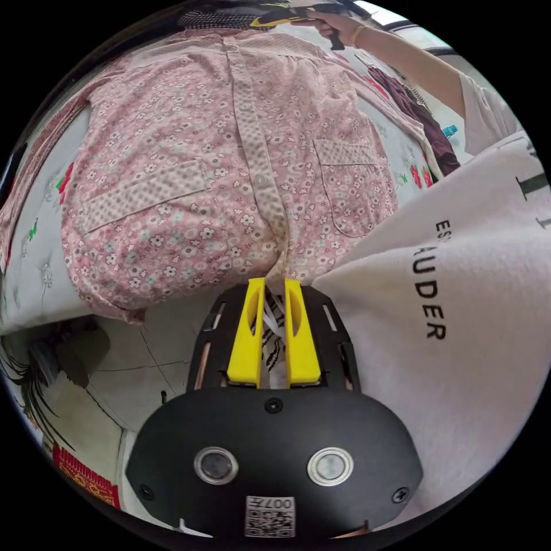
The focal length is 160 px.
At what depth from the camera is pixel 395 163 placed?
0.811 feet

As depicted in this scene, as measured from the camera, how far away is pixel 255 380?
0.197 feet

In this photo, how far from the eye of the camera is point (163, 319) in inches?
30.19

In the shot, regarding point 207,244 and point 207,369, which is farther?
point 207,244

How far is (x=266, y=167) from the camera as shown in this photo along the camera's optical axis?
14.6 cm

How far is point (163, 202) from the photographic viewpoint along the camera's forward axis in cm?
11.8

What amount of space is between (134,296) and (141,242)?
2.35 inches

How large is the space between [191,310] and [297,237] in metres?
0.85

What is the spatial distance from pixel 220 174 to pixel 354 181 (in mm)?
174

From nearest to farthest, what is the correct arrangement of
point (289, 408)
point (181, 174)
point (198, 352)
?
point (289, 408) < point (198, 352) < point (181, 174)

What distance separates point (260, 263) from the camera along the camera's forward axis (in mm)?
177

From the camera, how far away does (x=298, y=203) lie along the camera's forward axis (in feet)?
0.54

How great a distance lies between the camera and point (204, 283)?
163 millimetres

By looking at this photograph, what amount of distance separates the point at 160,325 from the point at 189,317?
0.622ft

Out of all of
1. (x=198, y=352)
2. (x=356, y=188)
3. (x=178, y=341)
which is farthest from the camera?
(x=178, y=341)

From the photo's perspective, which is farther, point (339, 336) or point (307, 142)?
point (307, 142)

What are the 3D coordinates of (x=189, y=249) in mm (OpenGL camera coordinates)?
(-84, 31, -139)

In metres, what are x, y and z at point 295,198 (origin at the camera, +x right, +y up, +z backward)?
(0.019, 0.089, -0.162)

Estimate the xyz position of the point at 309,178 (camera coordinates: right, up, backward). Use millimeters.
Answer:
(35, 117, -162)

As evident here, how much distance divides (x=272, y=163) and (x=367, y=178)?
0.492 ft

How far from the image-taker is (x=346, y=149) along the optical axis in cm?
17.7

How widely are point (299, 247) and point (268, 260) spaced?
38mm
